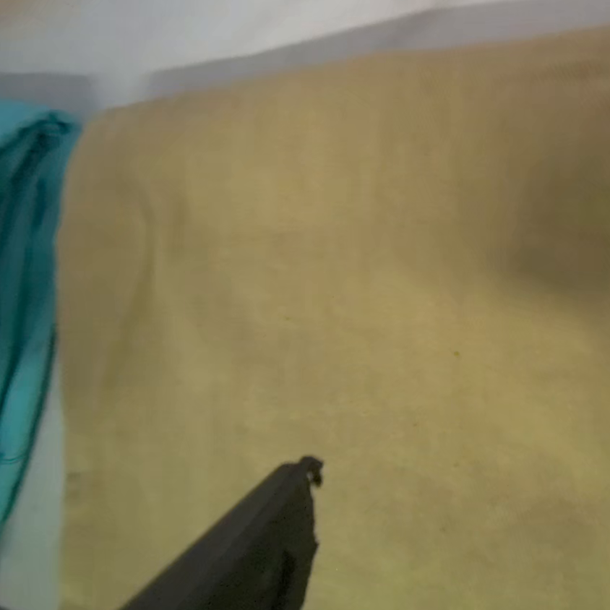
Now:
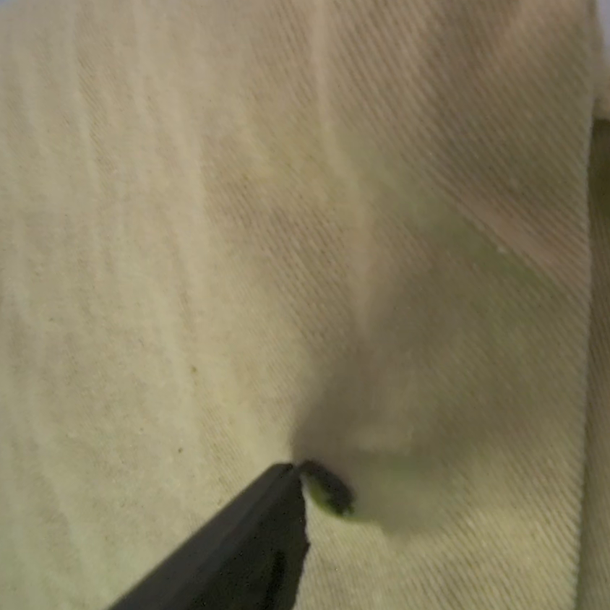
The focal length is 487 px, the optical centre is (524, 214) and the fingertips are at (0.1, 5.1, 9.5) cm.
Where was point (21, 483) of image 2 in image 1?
[216, 464]
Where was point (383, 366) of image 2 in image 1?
out of view
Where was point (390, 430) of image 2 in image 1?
out of view
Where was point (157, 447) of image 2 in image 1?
[384, 426]
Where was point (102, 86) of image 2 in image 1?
[398, 144]
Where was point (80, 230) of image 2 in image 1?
[337, 248]
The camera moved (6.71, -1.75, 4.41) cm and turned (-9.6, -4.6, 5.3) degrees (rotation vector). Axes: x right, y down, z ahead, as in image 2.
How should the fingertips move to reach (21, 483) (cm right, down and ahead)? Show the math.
Same point in image 1: (216, 464)
Lens distortion: small
Without the rotation = (216, 464) rotated by (9.6, 4.6, -5.3) degrees = (305, 382)
Parallax in x = 305 - 21 = 284 px
Pixels from centre = 305 - 524 = -219 px
Depth = (focal length × move right - pixels from centre × move ahead) / parallax = (487 × 6.71 - (-219) × 4.41) / 284 = (3267.77 - (-965.79)) / 284 = 4233.56 / 284 = 14.9 cm
Right of the camera ≈ -15.5 cm
Down from the camera ≈ 7.7 cm
Offset = (right, down, depth) - fingertips = (-15.5, 7.7, 14.9) - (0.1, 5.1, 9.5) = (-15.6, 2.6, 5.4) cm
Is that point where the fingertips would close? no
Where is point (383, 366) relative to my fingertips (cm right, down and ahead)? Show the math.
Same point in image 1: out of view, so can't triangulate
Depth by eye ≈ 8.6 cm
Right of the camera ≈ -2.5 cm
Down from the camera ≈ 2.5 cm
Offset = (right, down, depth) - fingertips = (-2.5, 2.5, 8.6) - (0.1, 5.1, 9.5) = (-2.6, -2.6, -0.9) cm
Is that point where the fingertips would close? no
